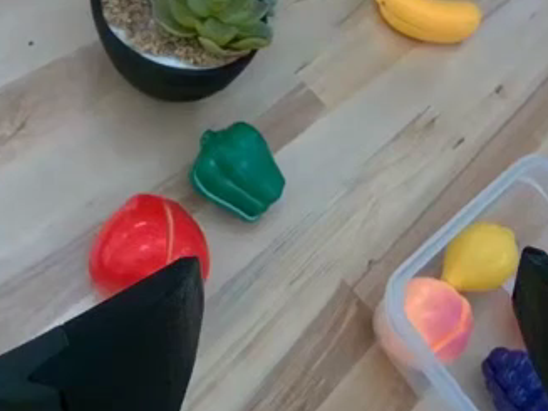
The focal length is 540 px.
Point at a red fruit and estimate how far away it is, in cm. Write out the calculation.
Location: (149, 235)
Opposite edges: (91, 251), (201, 231)
Apparent size = √((201 - 91)² + (251 - 231)²) = 112 px
True size ≈ 5.4 cm
Depth = focal length × true size / apparent size = 540 × 5.4 / 112 = 26.0 cm
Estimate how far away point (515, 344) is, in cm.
36.7
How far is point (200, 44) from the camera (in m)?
0.303
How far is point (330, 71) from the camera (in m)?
0.411
